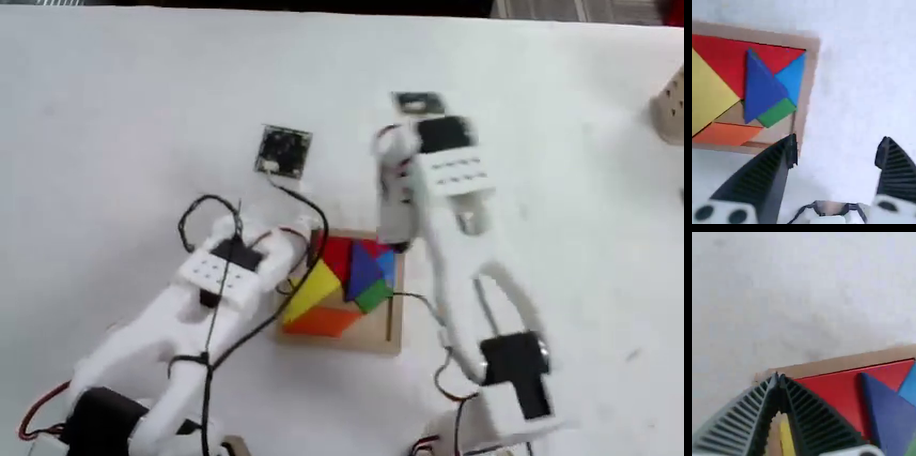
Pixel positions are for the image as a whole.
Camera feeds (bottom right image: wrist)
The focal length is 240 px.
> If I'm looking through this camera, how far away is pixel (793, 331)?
Roughly 6.4 in.
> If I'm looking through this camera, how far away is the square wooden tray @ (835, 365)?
Roughly 6.0 in.
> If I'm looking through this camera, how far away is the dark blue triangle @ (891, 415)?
Roughly 5.7 in.
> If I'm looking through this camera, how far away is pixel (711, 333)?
Roughly 6.0 in.
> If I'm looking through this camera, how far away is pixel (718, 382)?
Roughly 5.8 in.
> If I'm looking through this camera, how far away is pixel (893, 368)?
Roughly 6.2 in.
